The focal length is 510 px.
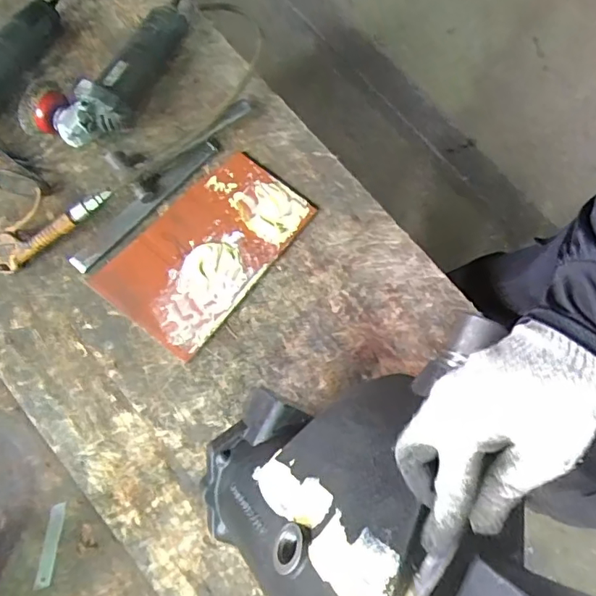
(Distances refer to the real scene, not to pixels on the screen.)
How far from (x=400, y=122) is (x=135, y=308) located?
40.11 inches

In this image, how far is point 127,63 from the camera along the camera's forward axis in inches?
32.65

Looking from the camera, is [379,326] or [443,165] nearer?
[379,326]

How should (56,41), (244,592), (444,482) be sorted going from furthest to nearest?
(56,41)
(244,592)
(444,482)

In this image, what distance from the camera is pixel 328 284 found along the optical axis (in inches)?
30.04

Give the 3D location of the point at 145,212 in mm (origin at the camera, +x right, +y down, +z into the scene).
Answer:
(-235, -132, 790)

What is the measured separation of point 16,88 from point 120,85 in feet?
0.789

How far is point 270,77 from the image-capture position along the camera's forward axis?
5.558 feet

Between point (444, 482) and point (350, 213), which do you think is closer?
point (444, 482)

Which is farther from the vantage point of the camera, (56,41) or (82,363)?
(56,41)

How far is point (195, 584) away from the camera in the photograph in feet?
2.131

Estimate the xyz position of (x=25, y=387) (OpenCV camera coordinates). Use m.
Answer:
(-0.375, 0.123, 0.705)

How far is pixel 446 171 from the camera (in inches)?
54.37

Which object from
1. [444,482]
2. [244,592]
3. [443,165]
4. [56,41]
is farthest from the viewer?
[443,165]

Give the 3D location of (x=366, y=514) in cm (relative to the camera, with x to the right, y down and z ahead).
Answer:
(5.2, 16.4, 38.4)

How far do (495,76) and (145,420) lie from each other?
131.3 centimetres

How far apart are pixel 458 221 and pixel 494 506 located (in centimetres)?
109.4

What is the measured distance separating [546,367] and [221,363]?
51.1cm

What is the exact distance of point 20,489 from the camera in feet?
2.202

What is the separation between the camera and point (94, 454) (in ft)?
2.250

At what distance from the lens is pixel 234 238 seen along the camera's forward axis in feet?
2.530

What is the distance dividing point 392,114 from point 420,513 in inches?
51.35

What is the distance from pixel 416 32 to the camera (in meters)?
1.513
